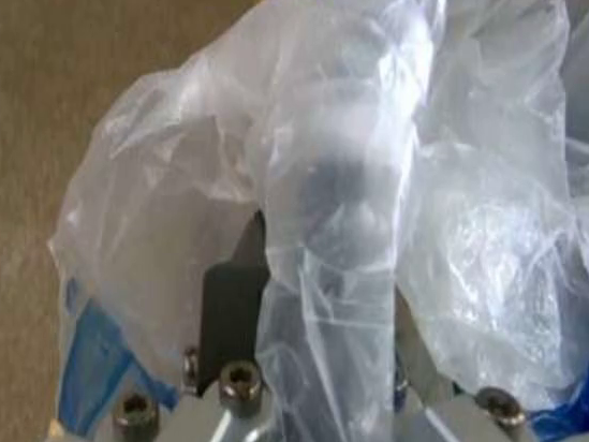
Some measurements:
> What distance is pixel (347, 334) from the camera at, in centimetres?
The distance between the lens and pixel (347, 334) is 9.9 cm.
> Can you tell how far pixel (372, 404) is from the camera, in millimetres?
The depth of pixel (372, 404) is 97 mm.
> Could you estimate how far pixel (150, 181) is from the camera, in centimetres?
From the lens, pixel (150, 181) is about 13.7 cm away.
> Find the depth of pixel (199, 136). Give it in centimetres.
From where the picture was taken, pixel (199, 136) is about 13.6 cm away.
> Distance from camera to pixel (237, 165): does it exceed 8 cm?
yep
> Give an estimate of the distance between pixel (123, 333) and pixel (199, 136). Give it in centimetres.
Pixel (123, 333) and pixel (199, 136) sit about 4.5 cm from each other.
